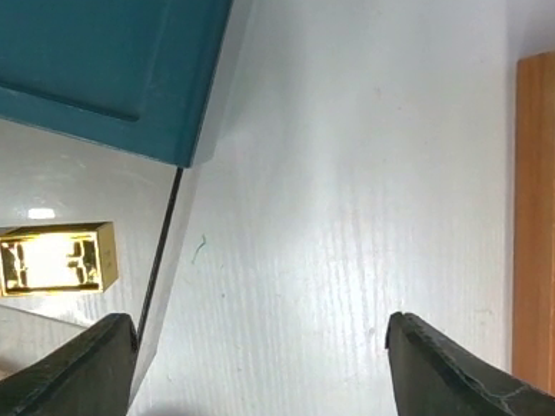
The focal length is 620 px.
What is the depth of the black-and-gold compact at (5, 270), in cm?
21.9
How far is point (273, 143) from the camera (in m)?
0.325
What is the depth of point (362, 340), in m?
0.346
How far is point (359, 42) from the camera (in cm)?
31.5
